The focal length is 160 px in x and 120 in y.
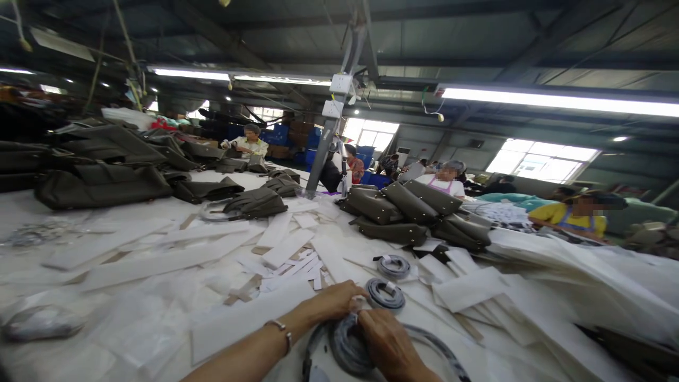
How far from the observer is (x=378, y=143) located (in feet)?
25.08

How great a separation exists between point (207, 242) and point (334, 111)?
0.84 meters

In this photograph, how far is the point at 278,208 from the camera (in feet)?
2.27

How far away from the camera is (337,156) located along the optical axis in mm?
951

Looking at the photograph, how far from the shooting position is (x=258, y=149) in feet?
7.55

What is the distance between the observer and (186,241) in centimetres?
50.3

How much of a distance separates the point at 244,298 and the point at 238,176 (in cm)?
124.5

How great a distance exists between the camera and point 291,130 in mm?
7404

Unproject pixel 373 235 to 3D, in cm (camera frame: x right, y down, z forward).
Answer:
(16.7, 29.4, 70.9)

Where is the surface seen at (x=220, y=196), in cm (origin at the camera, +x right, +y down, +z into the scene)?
(-63.3, 8.6, 90.0)

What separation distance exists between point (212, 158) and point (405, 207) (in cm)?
153.3

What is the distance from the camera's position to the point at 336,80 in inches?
28.15

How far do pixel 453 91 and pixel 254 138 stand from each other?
86.64 inches

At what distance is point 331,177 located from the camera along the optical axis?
0.87m

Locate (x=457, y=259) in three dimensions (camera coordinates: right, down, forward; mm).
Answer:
(417, 340, 555)

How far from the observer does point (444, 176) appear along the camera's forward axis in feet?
5.85

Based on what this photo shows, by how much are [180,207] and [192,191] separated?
0.350 feet

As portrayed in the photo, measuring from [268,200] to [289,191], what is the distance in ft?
1.35
